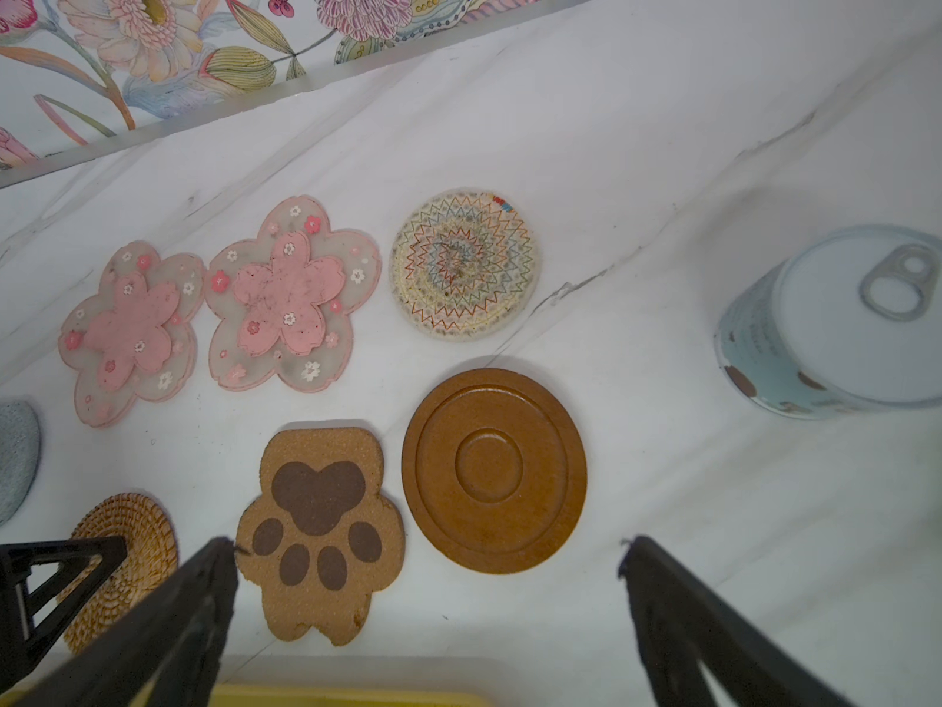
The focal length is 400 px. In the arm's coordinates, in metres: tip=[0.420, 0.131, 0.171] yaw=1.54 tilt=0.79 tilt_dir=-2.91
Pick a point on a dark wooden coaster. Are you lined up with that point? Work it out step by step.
Dark wooden coaster: pixel (494, 458)
Where the gripper would land if lowered straight down: (487, 501)
Gap right in the picture ~ 0.005 m
Gap up in the picture ~ 0.022 m
Picture right, in the arm's axes = (cos(yaw), sin(yaw)) = (cos(1.54), sin(1.54)) = (0.031, 1.000)
Picture up, in the arm's axes = (-sin(yaw), cos(yaw)) = (-1.000, 0.031)
Move = gap right * picture right + gap up * picture up = 0.005 * (0.031, 1.000) + 0.022 * (-1.000, 0.031) = (-0.022, 0.006) m
Goal = tip + move = (0.420, 0.131) + (-0.022, 0.006) = (0.398, 0.137) m
Length of the move = sqrt((-0.022)**2 + 0.006**2) = 0.023 m
Lined up (within 0.02 m)? 0.023 >= 0.02, so no
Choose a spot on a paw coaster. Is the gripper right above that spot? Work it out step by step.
Paw coaster: pixel (321, 536)
Where the gripper would land if lowered straight down: (487, 501)
Gap right in the picture ~ -0.107 m
Gap up in the picture ~ -0.022 m
Picture right, in the arm's axes = (cos(yaw), sin(yaw)) = (cos(1.54), sin(1.54)) = (0.031, 1.000)
Picture up, in the arm's axes = (-sin(yaw), cos(yaw)) = (-1.000, 0.031)
Move = gap right * picture right + gap up * picture up = -0.107 * (0.031, 1.000) + (-0.022) * (-1.000, 0.031) = (0.019, -0.108) m
Goal = tip + move = (0.420, 0.131) + (0.019, -0.108) = (0.439, 0.023) m
Length of the move = sqrt(0.019**2 + (-0.108)**2) = 0.110 m
Lined up (within 0.02 m)? 0.110 >= 0.02, so no
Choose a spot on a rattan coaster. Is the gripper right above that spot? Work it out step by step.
Rattan coaster: pixel (129, 516)
Where the gripper would land if lowered straight down: (487, 501)
Gap right in the picture ~ -0.268 m
Gap up in the picture ~ -0.015 m
Picture right, in the arm's axes = (cos(yaw), sin(yaw)) = (cos(1.54), sin(1.54)) = (0.031, 1.000)
Picture up, in the arm's axes = (-sin(yaw), cos(yaw)) = (-1.000, 0.031)
Move = gap right * picture right + gap up * picture up = -0.268 * (0.031, 1.000) + (-0.015) * (-1.000, 0.031) = (0.007, -0.268) m
Goal = tip + move = (0.420, 0.131) + (0.007, -0.268) = (0.427, -0.137) m
Length of the move = sqrt(0.007**2 + (-0.268)**2) = 0.268 m
Lined up (within 0.02 m)? 0.268 >= 0.02, so no
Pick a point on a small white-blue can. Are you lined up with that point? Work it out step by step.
Small white-blue can: pixel (871, 325)
Where the gripper would land if lowered straight down: (487, 501)
Gap right in the picture ~ 0.167 m
Gap up in the picture ~ 0.069 m
Picture right, in the arm's axes = (cos(yaw), sin(yaw)) = (cos(1.54), sin(1.54)) = (0.031, 1.000)
Picture up, in the arm's axes = (-sin(yaw), cos(yaw)) = (-1.000, 0.031)
Move = gap right * picture right + gap up * picture up = 0.167 * (0.031, 1.000) + 0.069 * (-1.000, 0.031) = (-0.064, 0.169) m
Goal = tip + move = (0.420, 0.131) + (-0.064, 0.169) = (0.356, 0.300) m
Length of the move = sqrt((-0.064)**2 + 0.169**2) = 0.181 m
Lined up (within 0.02 m)? 0.181 >= 0.02, so no
